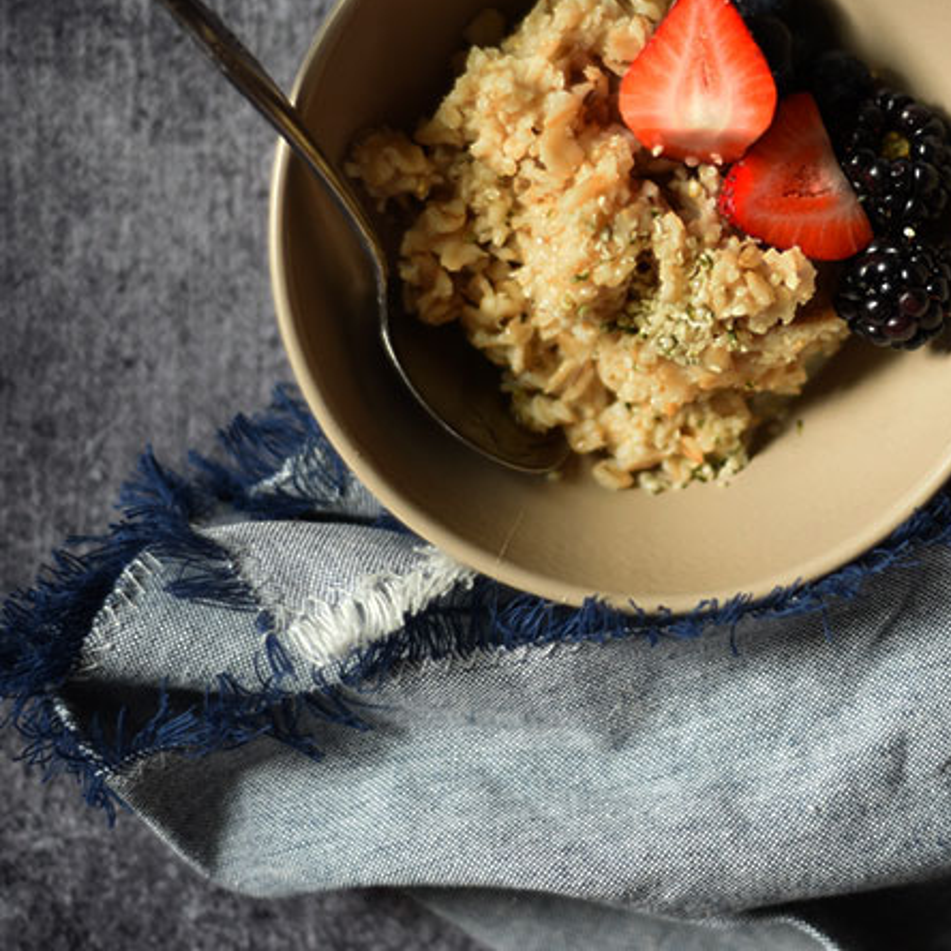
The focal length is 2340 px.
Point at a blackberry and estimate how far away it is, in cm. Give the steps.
Location: (900, 161)
Opposite edges: (885, 86), (911, 234)
Size in pixels = √((911 − 885)² + (234 − 86)²) = 150 px
Real size ≈ 3.0 cm
Distance = focal length × real size ÷ size in pixels = 2340 × 3.0 ÷ 150 = 46.8 cm
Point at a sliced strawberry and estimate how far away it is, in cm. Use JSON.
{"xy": [699, 82], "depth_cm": 45.8}
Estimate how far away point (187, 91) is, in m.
0.52
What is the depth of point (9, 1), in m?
0.52
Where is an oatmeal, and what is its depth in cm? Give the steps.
Location: (596, 243)
Opposite edges: (472, 33), (729, 470)
Size in pixels = √((729 − 472)² + (470 − 33)²) = 507 px
Real size ≈ 10.2 cm
Distance = focal length × real size ÷ size in pixels = 2340 × 10.2 ÷ 507 = 47.1 cm
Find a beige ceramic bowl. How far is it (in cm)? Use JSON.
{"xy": [851, 399], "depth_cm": 49.1}
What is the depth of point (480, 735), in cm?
50.7
